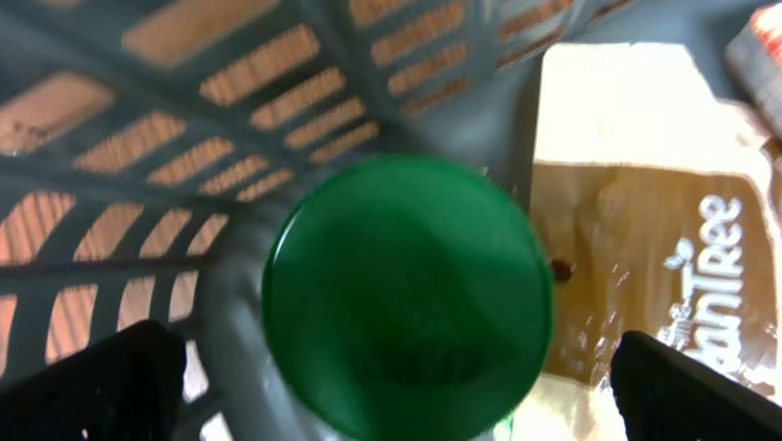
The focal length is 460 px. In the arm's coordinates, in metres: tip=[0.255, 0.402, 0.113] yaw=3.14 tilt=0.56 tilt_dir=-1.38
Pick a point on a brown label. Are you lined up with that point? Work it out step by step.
Brown label: at (654, 229)
Spot straight below the gripper: (393, 342)
Offset right in the picture ≈ 0.073 m
Offset up in the picture ≈ 0.025 m
Picture right, in the arm's axes = (cos(yaw), sin(yaw)) = (cos(3.14), sin(3.14)) = (-1.000, 0.002)
Picture up, in the arm's axes = (-sin(yaw), cos(yaw)) = (-0.002, -1.000)
Move = offset right × picture right + offset up × picture up = 0.073 × (-1.000, 0.002) + 0.025 × (-0.002, -1.000) = (-0.073, -0.025) m
New position = tip + move = (0.255, 0.402) + (-0.073, -0.025) = (0.182, 0.377) m
Length of the move = √((-0.073)² + (-0.025)²) = 0.077 m
Lined up (within 0.02 m)? 0.077 ≥ 0.02, so no
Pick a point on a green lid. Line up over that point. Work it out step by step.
Green lid: at (410, 277)
Spot straight below the gripper: (393, 342)
Offset right in the picture ≈ 0.003 m
Offset up in the picture ≈ 0.014 m
Picture right, in the arm's axes = (cos(yaw), sin(yaw)) = (cos(3.14), sin(3.14)) = (-1.000, 0.002)
Picture up, in the arm's axes = (-sin(yaw), cos(yaw)) = (-0.002, -1.000)
Move = offset right × picture right + offset up × picture up = 0.003 × (-1.000, 0.002) + 0.014 × (-0.002, -1.000) = (-0.003, -0.014) m
New position = tip + move = (0.255, 0.402) + (-0.003, -0.014) = (0.252, 0.388) m
Length of the move = √((-0.003)² + (-0.014)²) = 0.014 m
Lined up to begin with (within 0.02 m)? 0.014 < 0.02, so yes
